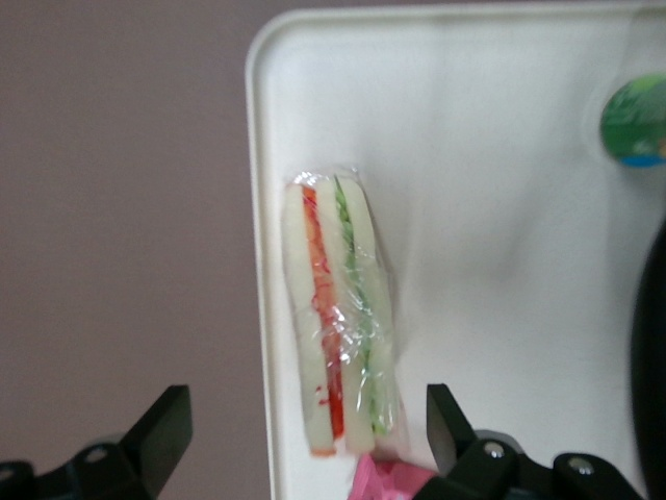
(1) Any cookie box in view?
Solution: No.
